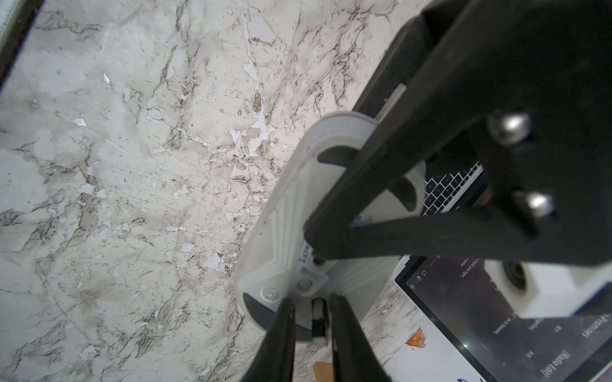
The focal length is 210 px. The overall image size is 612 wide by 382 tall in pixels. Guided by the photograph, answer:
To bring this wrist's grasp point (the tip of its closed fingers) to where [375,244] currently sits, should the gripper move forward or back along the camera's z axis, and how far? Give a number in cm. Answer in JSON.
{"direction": "back", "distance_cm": 2.4}

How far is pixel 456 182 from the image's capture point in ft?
1.104

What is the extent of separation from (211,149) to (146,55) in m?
0.087

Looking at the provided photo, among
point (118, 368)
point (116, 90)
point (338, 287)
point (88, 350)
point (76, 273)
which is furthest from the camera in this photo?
point (118, 368)

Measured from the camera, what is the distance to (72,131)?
0.609ft

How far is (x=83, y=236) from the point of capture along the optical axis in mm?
219

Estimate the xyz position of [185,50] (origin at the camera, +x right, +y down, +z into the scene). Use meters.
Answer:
(-0.107, -0.114, 0.188)

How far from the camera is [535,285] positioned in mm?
91

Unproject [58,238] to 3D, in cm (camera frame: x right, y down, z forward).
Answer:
(-24.8, 4.5, 21.3)

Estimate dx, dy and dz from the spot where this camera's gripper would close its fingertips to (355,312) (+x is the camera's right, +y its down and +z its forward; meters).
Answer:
(0.022, 0.002, 0.003)

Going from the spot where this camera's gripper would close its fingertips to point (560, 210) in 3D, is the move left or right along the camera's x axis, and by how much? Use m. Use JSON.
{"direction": "right", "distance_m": 0.057}

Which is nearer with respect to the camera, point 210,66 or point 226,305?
point 210,66

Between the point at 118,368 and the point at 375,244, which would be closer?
the point at 375,244

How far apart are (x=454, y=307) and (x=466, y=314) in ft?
0.050

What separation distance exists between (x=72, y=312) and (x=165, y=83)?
26.7 cm

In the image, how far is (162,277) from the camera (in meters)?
0.260

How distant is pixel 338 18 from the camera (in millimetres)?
212

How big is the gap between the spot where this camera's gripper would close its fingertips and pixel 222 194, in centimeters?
18.3

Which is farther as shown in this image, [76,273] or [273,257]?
[76,273]

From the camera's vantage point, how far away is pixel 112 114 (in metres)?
0.189

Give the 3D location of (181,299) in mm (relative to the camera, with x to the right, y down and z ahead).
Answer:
(-165, 134, 280)

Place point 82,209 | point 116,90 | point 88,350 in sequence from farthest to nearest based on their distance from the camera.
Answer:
point 88,350 → point 82,209 → point 116,90

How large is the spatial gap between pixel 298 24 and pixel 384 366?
2.128 ft

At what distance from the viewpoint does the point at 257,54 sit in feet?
0.669

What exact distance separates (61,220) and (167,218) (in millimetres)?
89

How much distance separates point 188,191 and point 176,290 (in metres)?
0.131

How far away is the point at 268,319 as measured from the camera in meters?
0.098
